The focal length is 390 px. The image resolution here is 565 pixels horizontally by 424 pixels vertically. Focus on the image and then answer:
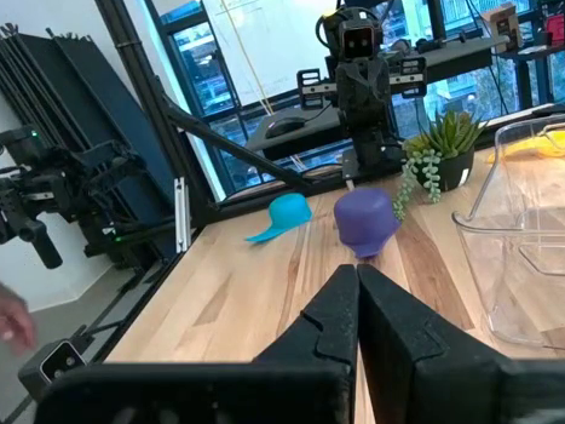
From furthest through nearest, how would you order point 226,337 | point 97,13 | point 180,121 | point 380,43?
point 97,13 → point 180,121 → point 380,43 → point 226,337

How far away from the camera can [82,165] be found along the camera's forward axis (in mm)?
833

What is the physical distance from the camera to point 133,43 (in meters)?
0.705

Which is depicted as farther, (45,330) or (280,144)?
(45,330)

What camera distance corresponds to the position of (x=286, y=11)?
3055 millimetres

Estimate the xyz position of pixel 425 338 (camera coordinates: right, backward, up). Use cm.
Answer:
(2.4, -6.3, -2.1)

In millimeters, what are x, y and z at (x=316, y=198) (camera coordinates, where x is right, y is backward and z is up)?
(67, -753, 27)

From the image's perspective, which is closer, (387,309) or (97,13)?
(387,309)

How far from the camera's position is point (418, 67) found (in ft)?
1.785

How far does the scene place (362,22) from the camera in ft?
1.771

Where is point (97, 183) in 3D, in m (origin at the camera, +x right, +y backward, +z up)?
(-0.382, -0.860, 0.059)

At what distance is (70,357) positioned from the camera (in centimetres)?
44.4

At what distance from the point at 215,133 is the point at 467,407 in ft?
2.437

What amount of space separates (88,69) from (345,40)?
114.56 inches

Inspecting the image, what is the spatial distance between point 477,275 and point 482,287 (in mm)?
20

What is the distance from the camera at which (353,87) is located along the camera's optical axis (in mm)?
521

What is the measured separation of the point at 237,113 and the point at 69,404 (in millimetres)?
3666

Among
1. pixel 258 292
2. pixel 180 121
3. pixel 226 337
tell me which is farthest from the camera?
pixel 180 121

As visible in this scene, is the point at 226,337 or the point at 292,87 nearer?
the point at 226,337

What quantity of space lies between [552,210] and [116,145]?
34.25 inches

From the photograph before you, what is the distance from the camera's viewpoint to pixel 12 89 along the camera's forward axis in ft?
8.914

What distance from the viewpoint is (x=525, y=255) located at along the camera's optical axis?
37.5 cm

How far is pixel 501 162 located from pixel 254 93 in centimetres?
302.3
